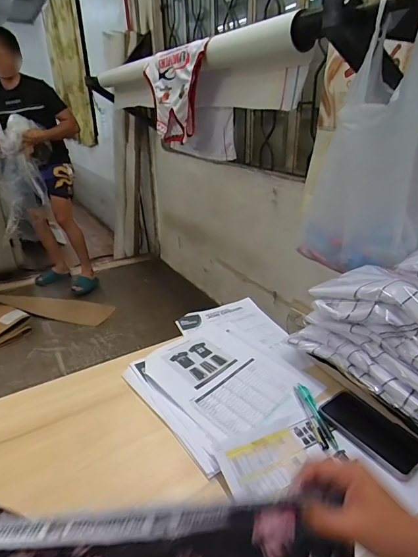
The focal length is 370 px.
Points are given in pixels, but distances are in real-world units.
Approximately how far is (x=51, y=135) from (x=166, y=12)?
3.556 ft

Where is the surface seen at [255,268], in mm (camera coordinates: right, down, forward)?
(250, -50, 1975)

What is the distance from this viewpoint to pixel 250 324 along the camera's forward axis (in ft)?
2.810

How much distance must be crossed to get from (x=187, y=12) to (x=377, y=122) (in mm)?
2033

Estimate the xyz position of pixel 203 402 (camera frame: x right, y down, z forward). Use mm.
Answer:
(-10, 223, 653)

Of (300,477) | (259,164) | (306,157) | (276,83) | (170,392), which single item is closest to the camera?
(300,477)

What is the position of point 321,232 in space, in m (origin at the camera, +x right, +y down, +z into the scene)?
(0.268, -0.110, 0.867)

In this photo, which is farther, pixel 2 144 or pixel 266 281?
pixel 2 144

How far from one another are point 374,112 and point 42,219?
7.799ft

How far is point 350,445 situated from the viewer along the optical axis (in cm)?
57.5

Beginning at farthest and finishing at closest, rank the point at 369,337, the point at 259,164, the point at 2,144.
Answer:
the point at 2,144, the point at 259,164, the point at 369,337

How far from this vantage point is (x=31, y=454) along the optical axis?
2.004 feet

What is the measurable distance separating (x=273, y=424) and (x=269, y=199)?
49.83 inches

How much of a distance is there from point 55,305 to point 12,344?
0.388 meters

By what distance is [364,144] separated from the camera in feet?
2.399

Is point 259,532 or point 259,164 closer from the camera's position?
point 259,532

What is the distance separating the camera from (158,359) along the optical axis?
73.0cm

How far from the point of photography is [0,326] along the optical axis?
2.153 m

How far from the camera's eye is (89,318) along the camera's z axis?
226.1cm

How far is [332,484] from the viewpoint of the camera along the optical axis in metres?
0.312

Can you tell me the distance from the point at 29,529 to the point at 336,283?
57.3 centimetres

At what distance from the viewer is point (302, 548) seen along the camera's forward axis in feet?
1.022

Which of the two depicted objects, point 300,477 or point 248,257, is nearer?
point 300,477
